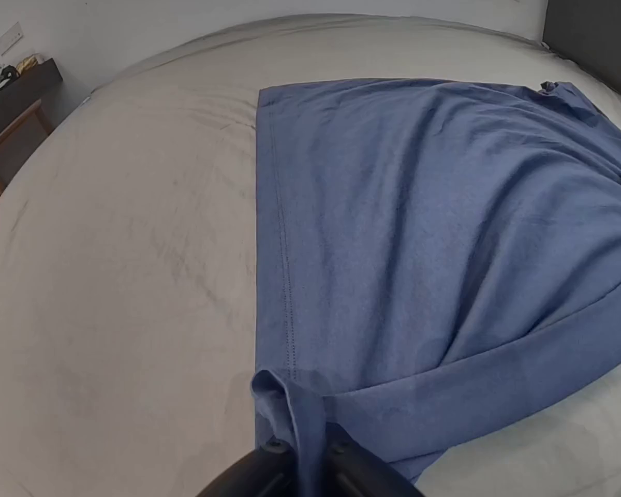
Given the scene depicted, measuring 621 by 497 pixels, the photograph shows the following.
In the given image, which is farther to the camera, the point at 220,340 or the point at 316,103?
the point at 316,103

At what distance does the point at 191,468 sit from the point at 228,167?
255 mm

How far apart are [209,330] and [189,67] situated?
2.422 feet

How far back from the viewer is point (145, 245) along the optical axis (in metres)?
0.227

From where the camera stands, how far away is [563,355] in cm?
12.1

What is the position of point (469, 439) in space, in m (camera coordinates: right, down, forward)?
(0.082, 0.092, 0.111)

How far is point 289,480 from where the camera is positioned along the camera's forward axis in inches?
2.65

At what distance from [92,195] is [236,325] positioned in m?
0.287

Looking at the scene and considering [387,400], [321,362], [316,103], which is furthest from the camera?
[316,103]

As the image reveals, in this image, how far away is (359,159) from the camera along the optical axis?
0.831 ft

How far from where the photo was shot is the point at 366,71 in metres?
0.442

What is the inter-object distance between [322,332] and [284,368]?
2.9 cm

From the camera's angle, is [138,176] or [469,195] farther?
[138,176]

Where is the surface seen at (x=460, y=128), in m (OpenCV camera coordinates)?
(0.155, -0.132, 0.272)

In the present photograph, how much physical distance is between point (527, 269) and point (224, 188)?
25.0 centimetres

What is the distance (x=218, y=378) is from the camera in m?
0.150

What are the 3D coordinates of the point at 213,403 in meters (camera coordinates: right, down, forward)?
(-0.054, 0.084, 0.141)

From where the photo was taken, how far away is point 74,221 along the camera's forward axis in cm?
27.5

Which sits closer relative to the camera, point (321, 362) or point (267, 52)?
point (321, 362)

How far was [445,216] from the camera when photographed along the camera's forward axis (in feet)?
0.646

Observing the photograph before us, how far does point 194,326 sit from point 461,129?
0.306 m

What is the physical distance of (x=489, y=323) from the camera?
0.467ft

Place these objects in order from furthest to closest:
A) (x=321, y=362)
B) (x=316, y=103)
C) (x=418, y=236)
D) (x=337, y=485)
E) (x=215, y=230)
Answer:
1. (x=316, y=103)
2. (x=215, y=230)
3. (x=418, y=236)
4. (x=321, y=362)
5. (x=337, y=485)
